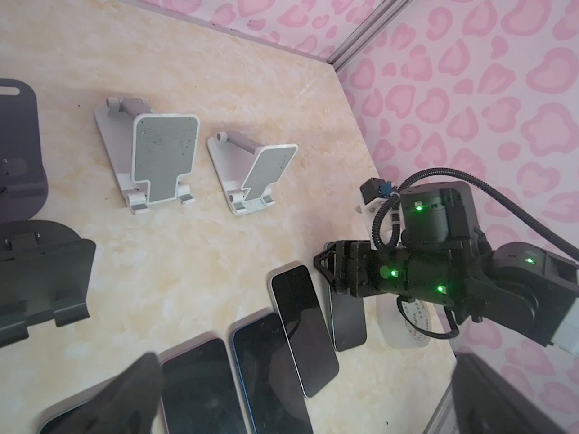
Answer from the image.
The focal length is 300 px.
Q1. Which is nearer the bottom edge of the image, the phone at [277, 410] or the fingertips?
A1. The phone at [277, 410].

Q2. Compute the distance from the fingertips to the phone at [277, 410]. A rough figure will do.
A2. About 30 centimeters.

